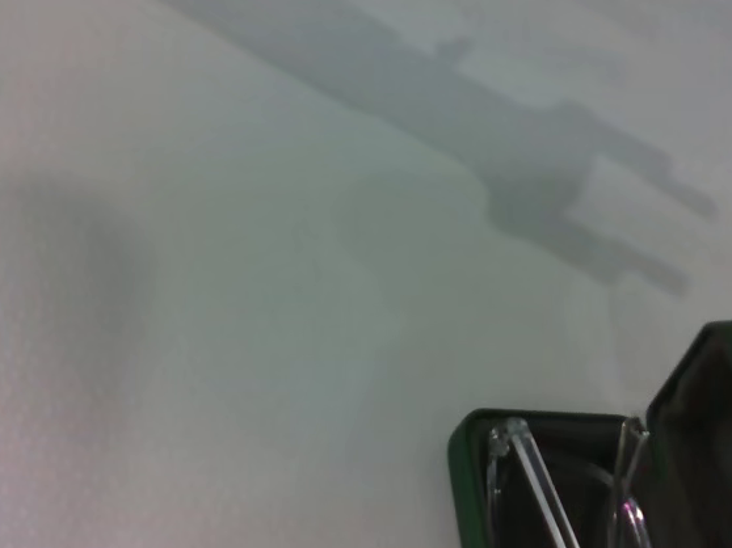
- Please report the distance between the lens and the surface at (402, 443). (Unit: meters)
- 0.254 m.
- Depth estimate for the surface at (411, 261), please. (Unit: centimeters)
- 29.7 cm.
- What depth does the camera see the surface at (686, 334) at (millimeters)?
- 319 mm.
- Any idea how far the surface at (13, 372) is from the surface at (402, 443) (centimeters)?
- 11.7 cm.
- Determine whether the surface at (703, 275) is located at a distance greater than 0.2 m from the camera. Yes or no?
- Yes.
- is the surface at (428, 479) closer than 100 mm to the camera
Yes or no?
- No.
